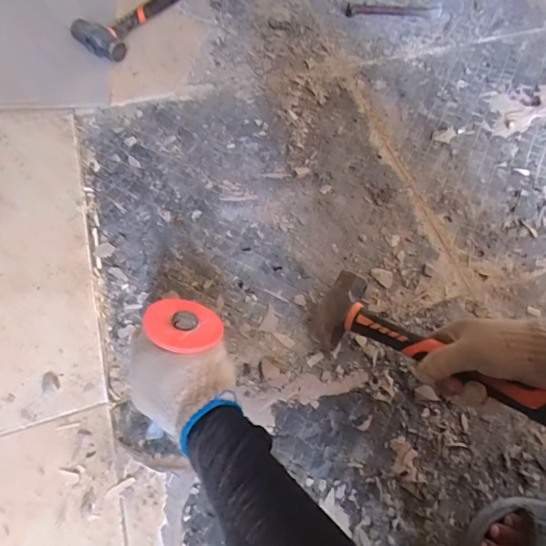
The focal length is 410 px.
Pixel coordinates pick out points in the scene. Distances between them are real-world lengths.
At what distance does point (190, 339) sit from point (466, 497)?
36.3 cm

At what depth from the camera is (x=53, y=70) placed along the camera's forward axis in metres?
0.714

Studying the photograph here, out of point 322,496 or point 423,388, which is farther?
point 423,388

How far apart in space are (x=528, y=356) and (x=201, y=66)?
719 millimetres

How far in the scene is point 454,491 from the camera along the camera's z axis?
1.565ft

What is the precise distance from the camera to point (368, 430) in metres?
0.505

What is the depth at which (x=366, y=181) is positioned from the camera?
66.3 centimetres

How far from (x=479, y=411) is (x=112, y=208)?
58.9 cm

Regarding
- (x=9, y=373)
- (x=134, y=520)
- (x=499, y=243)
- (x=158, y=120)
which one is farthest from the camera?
(x=158, y=120)

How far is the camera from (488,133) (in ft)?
2.388

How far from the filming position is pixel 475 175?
2.208ft

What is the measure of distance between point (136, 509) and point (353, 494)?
24.0 centimetres

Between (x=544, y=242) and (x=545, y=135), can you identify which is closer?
(x=544, y=242)

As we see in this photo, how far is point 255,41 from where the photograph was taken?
0.801 metres

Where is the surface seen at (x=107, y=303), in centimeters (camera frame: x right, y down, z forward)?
(-22.6, 4.1, 56.9)

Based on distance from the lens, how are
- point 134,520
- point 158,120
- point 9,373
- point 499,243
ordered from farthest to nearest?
point 158,120
point 499,243
point 9,373
point 134,520

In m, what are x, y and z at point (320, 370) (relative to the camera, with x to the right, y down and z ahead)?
(0.062, 0.125, 0.534)

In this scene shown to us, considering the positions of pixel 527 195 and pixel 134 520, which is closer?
pixel 134 520

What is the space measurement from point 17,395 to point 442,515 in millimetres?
516

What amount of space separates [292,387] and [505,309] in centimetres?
32.3

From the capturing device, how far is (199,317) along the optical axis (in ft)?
1.429

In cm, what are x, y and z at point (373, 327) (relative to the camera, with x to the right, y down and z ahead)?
(12.3, 6.6, 50.0)

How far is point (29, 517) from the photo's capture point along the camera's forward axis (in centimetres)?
45.8
